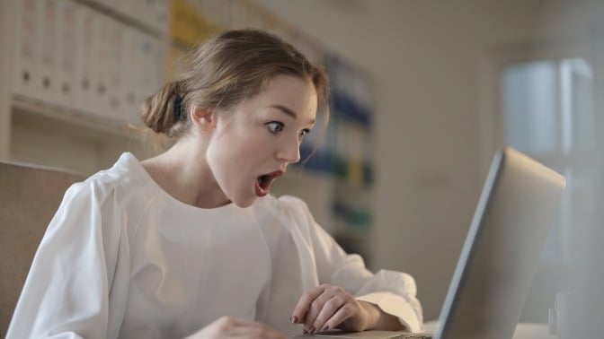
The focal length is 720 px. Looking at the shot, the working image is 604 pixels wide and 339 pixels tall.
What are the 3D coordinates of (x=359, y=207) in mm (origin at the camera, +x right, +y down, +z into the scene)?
(405, 267, 5059)

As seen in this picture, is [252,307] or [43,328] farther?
[252,307]

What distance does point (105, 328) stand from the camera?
1.04m

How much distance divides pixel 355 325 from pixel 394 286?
27 centimetres

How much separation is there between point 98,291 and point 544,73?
453 cm

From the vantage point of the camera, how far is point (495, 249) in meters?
0.83

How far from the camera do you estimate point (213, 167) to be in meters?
1.26

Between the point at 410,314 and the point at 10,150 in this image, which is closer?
the point at 410,314

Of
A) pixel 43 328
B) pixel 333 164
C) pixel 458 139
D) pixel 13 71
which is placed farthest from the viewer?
pixel 458 139

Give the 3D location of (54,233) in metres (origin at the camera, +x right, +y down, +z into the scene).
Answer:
(-0.36, 0.09, 1.04)

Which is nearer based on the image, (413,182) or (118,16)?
(118,16)

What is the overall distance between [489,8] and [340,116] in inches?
60.5

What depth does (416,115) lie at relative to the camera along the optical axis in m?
5.37

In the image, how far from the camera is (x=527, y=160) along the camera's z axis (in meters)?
0.86

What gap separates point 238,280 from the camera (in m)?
1.33

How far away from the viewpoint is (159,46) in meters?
3.00

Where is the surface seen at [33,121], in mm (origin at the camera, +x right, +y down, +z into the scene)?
(-960, -172, 2594)

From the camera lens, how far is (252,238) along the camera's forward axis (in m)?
1.38

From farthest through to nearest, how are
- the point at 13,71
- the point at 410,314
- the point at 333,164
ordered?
1. the point at 333,164
2. the point at 13,71
3. the point at 410,314

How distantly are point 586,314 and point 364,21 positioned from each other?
4686 millimetres

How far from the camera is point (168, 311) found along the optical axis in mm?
1190

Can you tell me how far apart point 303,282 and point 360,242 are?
3.66 m

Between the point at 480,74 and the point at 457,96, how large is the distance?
22 centimetres
